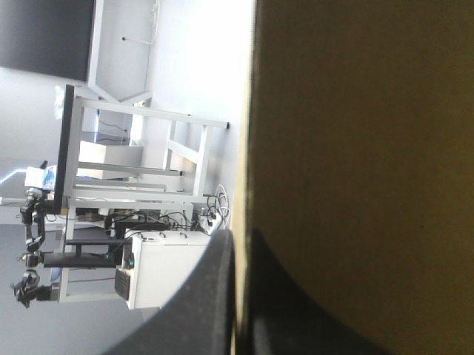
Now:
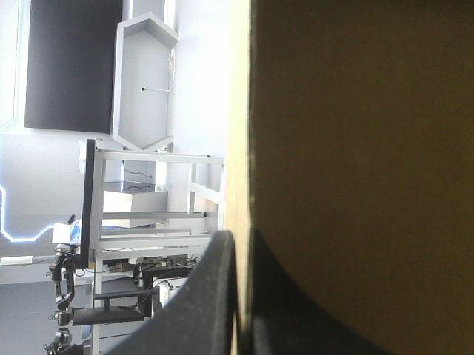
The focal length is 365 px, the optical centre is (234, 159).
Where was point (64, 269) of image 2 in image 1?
[34, 213]
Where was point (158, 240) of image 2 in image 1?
[131, 193]
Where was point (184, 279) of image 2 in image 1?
[157, 233]
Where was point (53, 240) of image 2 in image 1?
[26, 184]
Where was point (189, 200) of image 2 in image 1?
[165, 157]
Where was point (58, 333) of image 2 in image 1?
[26, 274]
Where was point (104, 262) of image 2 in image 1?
[76, 209]
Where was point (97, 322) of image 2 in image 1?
[67, 266]
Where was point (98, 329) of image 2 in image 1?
[67, 273]
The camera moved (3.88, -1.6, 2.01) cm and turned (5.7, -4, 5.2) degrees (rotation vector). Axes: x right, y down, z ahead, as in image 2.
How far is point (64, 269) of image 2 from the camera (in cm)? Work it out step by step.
Same point in image 1: (34, 213)
Lens distortion: small
Corrected for the turn = (34, 213) rotated by (-5.7, 4, -5.2) degrees = (69, 265)
Shift in x = 69 - 64 = 5 px, too small to triangulate
Estimated depth: about 257.5 cm
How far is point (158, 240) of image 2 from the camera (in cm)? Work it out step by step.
Same point in image 1: (131, 193)
Lens distortion: small
Corrected for the turn = (131, 193) rotated by (-5.7, 4, -5.2) degrees = (162, 237)
Shift in x = 162 - 158 = 4 px, too small to triangulate
Estimated depth: about 276.3 cm
